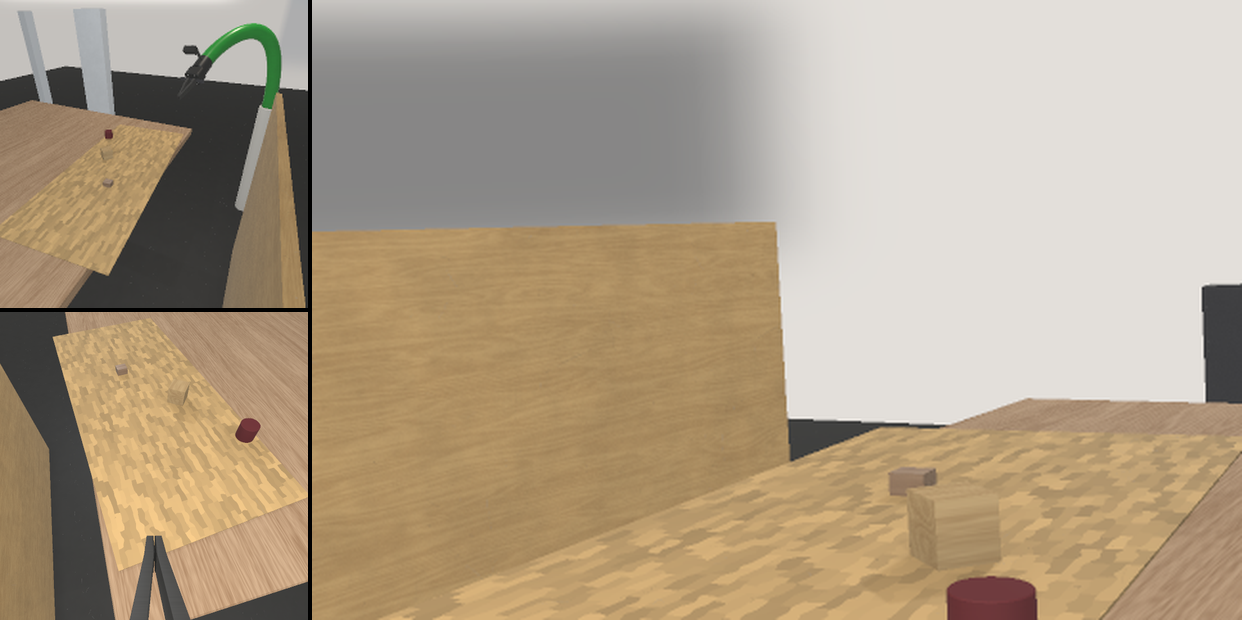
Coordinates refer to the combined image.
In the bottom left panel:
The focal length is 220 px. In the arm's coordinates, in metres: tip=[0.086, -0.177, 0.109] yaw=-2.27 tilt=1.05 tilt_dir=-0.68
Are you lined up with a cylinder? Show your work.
Cylinder: at (248, 430)
Going straight down, the gripper lands at: (150, 577)
Error right in the image ≈ 0.170 m
Error up in the image ≈ 0.228 m
Image right, in the arm's axes = (cos(yaw), sin(yaw)) = (cos(-2.27), sin(-2.27)) = (-0.644, -0.765)
Image up, in the arm's axes = (-sin(yaw), cos(yaw)) = (0.765, -0.644)
Move = error right × image right + error up × image up = 0.170 × (-0.644, -0.765) + 0.228 × (0.765, -0.644) = (0.065, -0.277) m
Goal = tip + move = (0.086, -0.177) + (0.065, -0.277) = (0.151, -0.454) m
Length of the move = √(0.065² + (-0.277)²) = 0.285 m
Lined up (within 0.02 m)? 0.285 ≥ 0.02, so no
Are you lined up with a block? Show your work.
Block: at (177, 392)
Going straight down, the gripper lands at: (150, 577)
Error right in the image ≈ 0.059 m
Error up in the image ≈ 0.333 m
Image right, in the arm's axes = (cos(yaw), sin(yaw)) = (cos(-2.27), sin(-2.27)) = (-0.644, -0.765)
Image up, in the arm's axes = (-sin(yaw), cos(yaw)) = (0.765, -0.644)
Move = error right × image right + error up × image up = 0.059 × (-0.644, -0.765) + 0.333 × (0.765, -0.644) = (0.217, -0.260) m
Goal = tip + move = (0.086, -0.177) + (0.217, -0.260) = (0.303, -0.437) m
Length of the move = √(0.217² + (-0.260)²) = 0.339 m
Lined up (within 0.02 m)? 0.339 ≥ 0.02, so no
